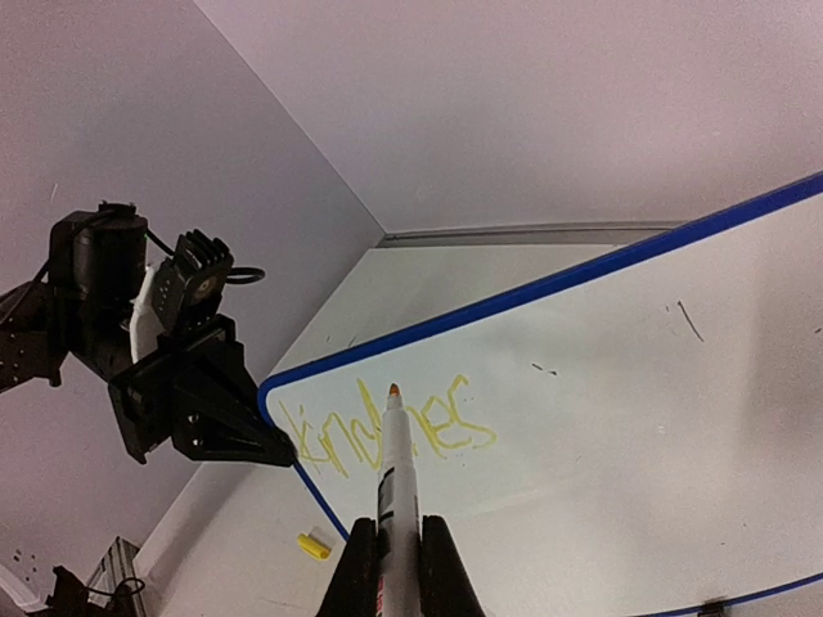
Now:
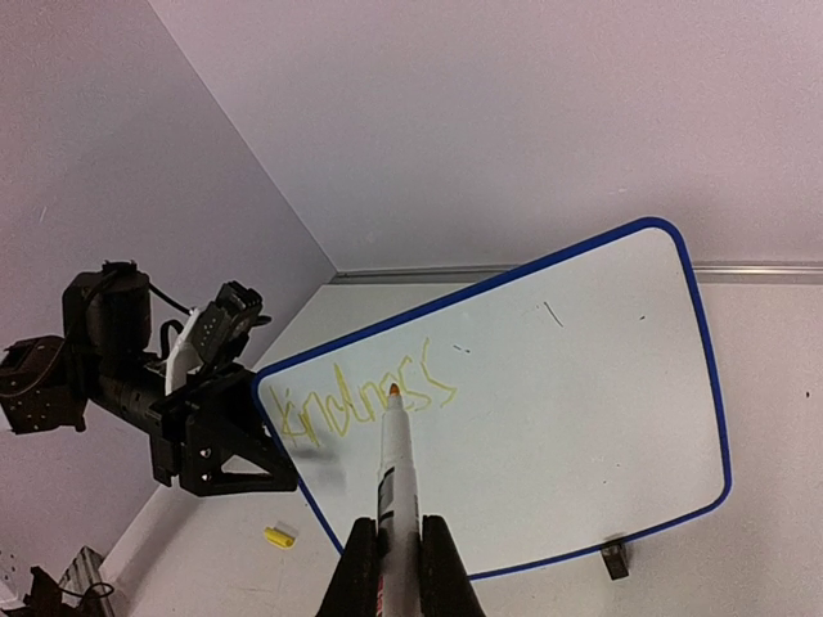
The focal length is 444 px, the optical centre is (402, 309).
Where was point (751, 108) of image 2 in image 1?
out of view
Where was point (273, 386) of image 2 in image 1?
[283, 401]
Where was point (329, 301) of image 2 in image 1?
[375, 270]
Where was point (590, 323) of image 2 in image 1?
[737, 334]
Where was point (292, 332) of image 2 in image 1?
[337, 301]
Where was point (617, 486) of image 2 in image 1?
[733, 546]
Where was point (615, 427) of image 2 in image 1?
[746, 476]
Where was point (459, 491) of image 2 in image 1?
[528, 545]
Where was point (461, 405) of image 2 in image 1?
[538, 444]
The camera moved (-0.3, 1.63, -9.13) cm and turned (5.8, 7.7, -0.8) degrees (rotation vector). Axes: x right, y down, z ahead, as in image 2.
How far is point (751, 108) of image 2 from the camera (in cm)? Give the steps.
Match in image 1: out of view, so can't triangulate
Depth by eye ≈ 29.8 cm
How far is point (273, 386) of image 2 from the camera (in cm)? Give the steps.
Match in image 1: (283, 401)
Lens distortion: small
Without the rotation = (283, 401) rotated by (-5.8, -7.7, 0.8) degrees = (210, 453)
Shift in y = 453 - 386 = 67 px
Pixels from centre = 453 - 309 = 144 px
Depth = (focal length × move down - pixels from centre × move ahead) / shift = (444 × 1.63 - 144 × (-9.13)) / 67 = (723.72 - (-1314.72)) / 67 = 2038.44 / 67 = 30.4 cm
